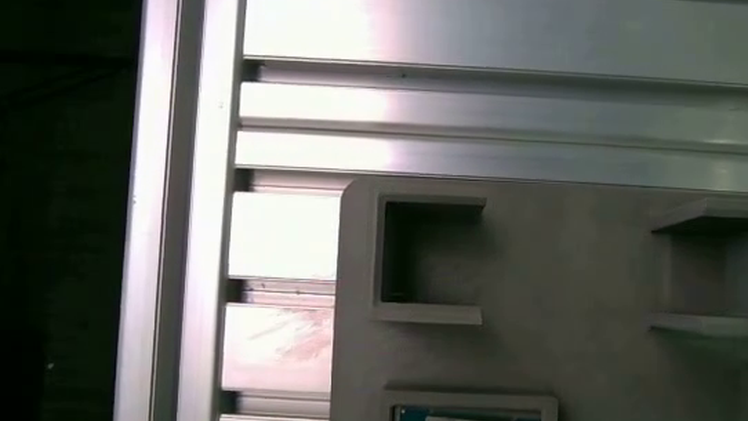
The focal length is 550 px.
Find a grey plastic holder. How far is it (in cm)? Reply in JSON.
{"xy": [737, 257], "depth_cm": 17.9}
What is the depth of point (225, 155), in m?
0.195
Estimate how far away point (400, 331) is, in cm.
18.8
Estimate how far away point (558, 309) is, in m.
0.188
